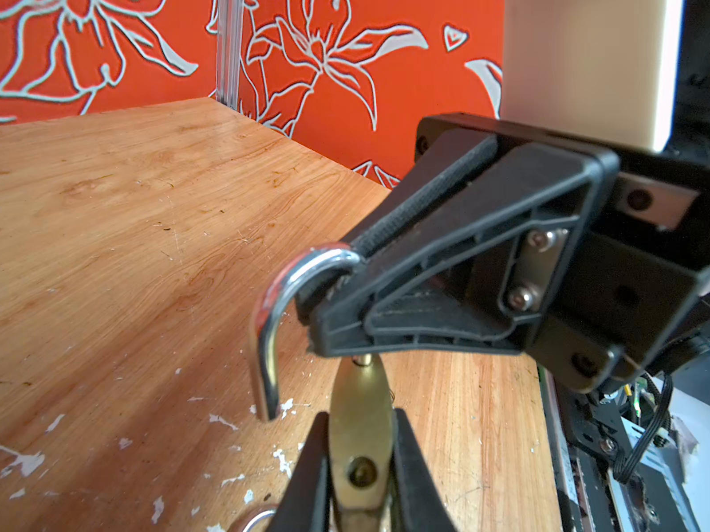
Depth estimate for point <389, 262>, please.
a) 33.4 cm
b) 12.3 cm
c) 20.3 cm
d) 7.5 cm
d) 7.5 cm
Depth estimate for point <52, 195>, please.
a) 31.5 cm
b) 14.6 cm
a) 31.5 cm
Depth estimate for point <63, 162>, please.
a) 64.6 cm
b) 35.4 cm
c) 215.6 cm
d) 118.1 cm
b) 35.4 cm
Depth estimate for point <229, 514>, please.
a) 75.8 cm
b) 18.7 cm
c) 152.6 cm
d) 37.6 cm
b) 18.7 cm
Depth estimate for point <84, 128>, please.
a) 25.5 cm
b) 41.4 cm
b) 41.4 cm
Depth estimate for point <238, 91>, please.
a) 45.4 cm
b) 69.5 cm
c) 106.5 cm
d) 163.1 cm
b) 69.5 cm
